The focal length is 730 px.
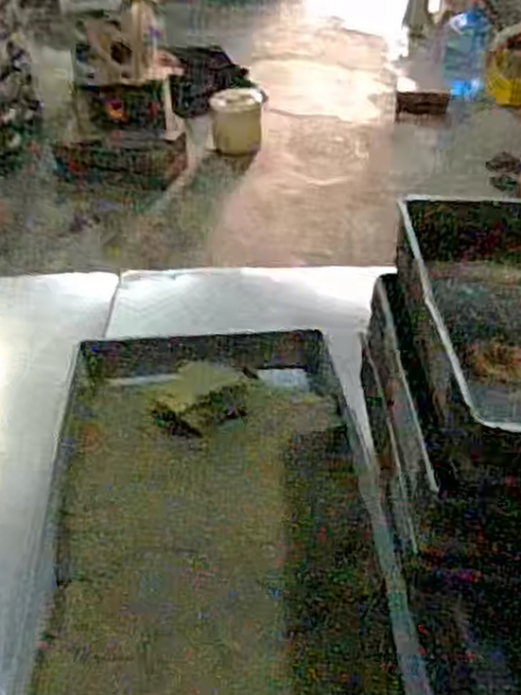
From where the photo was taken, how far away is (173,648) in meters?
0.708

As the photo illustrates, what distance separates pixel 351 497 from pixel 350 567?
0.321ft

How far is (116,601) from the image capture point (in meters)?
0.750

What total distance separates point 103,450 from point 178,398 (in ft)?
0.402

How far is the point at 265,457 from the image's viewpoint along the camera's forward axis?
915mm

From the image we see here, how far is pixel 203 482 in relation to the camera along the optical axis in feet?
2.931

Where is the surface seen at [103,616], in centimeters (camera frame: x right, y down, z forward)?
(-16.5, 28.2, 73.2)

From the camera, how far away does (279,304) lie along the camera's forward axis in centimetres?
134.9

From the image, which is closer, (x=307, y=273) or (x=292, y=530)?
(x=292, y=530)

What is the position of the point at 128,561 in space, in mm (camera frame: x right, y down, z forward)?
(-150, 243, 799)

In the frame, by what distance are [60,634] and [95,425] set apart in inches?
12.35

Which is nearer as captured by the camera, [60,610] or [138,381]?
[60,610]

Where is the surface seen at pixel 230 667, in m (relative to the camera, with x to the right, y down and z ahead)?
(-0.031, 0.322, 0.693)

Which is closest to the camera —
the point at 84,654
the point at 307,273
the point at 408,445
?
the point at 84,654

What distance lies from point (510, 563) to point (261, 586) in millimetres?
268

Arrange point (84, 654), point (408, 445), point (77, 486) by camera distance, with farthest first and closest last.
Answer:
1. point (77, 486)
2. point (408, 445)
3. point (84, 654)

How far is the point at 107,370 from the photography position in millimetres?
1028

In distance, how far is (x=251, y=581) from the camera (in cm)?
78.5

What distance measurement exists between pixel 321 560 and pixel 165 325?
612 millimetres

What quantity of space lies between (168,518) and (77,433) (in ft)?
0.594

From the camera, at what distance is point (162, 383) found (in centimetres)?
100.7

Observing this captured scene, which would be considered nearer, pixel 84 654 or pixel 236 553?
pixel 84 654

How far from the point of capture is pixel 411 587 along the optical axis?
74.6 centimetres
